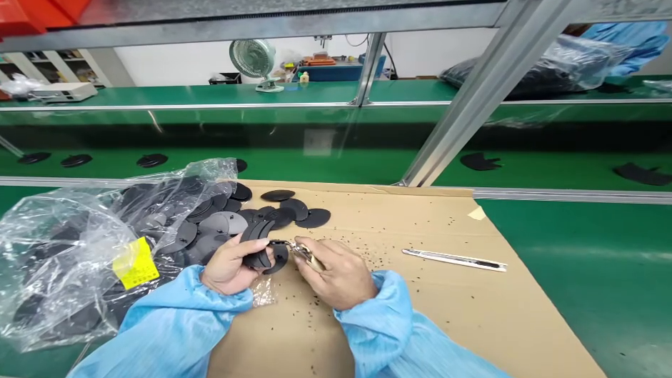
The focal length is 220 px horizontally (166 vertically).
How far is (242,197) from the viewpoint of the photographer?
17.71 inches

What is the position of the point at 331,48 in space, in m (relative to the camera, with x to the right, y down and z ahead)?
(-0.043, -1.640, 1.955)

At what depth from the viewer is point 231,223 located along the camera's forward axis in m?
0.378

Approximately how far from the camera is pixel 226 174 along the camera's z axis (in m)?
0.482

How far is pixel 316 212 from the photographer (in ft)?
1.508

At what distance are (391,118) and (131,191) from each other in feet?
3.341

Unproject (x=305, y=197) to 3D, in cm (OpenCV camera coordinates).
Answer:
(-7.0, 2.5, 49.3)

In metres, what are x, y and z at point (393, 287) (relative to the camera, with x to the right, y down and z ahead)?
(0.059, 0.147, 0.290)

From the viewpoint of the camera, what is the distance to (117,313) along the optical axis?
24.2 centimetres

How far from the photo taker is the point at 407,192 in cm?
53.6

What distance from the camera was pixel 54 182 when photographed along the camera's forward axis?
11.65 inches

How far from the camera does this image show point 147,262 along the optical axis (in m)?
0.277

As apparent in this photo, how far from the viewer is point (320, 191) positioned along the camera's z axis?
0.520m
